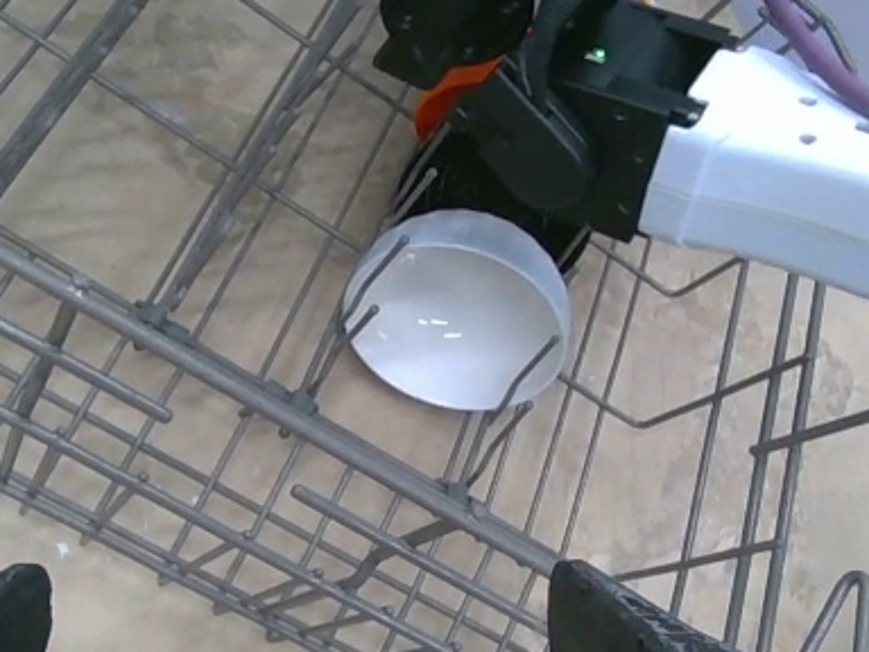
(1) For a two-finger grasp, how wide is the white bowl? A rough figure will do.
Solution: 12 cm.
